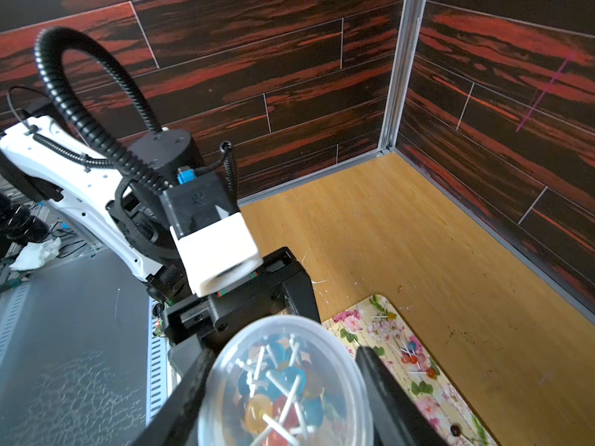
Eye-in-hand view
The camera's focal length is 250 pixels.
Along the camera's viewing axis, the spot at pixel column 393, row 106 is eighty-two centimetres out.
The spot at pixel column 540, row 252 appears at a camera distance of fifty-seven centimetres.
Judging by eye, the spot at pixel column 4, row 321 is fifty-nine centimetres from the camera.
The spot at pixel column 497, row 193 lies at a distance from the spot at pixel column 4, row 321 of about one hundred twenty-six centimetres.
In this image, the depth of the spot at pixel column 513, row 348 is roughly forty-eight centimetres.
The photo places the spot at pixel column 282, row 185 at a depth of eighty-seven centimetres.
